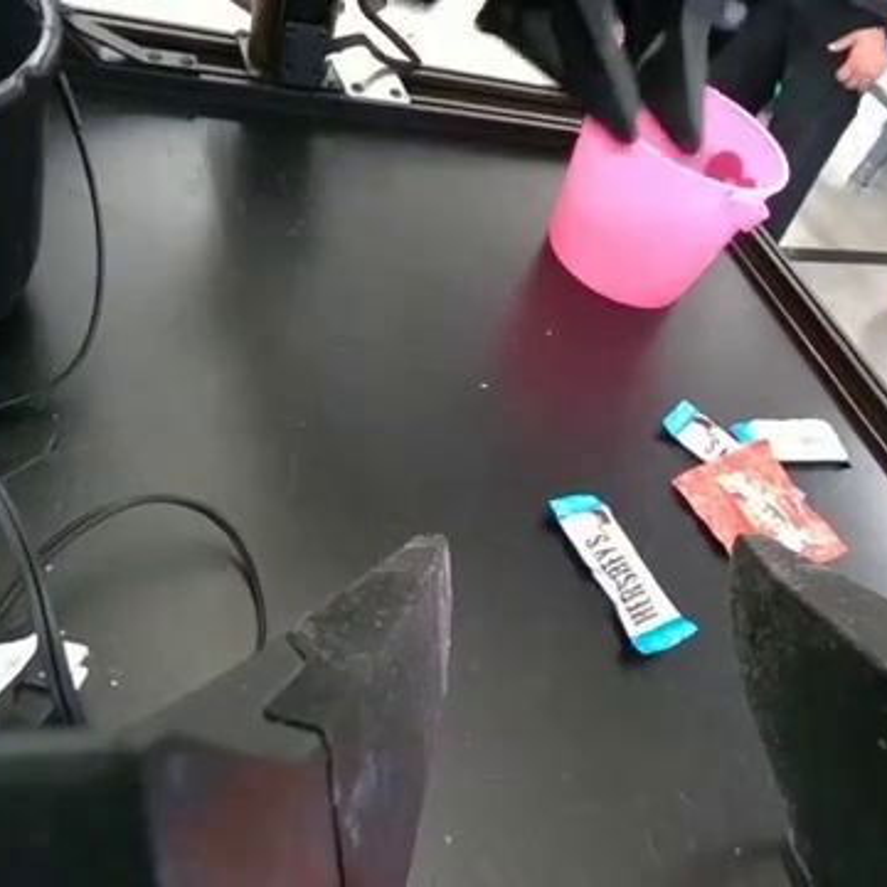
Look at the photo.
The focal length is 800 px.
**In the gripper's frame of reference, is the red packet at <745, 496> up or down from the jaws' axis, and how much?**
down: 14.2 cm

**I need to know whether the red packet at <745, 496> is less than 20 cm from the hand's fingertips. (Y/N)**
N

